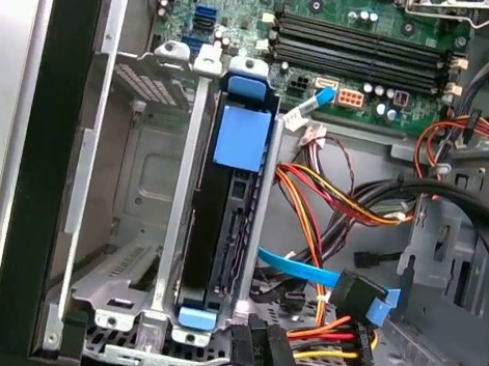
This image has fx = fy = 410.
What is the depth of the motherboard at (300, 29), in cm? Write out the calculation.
Real size ≈ 24.8 cm
Edge pixels: (155, 27), (469, 33)
Size in the image = sqrt((469 - 155)^2 + (33 - 27)^2) = 314 px
Depth = focal length * real size / size in the image = 410 * 24.8 / 314 = 32.4 cm
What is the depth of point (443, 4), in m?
0.306
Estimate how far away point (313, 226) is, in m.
0.266
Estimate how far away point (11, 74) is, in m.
0.332
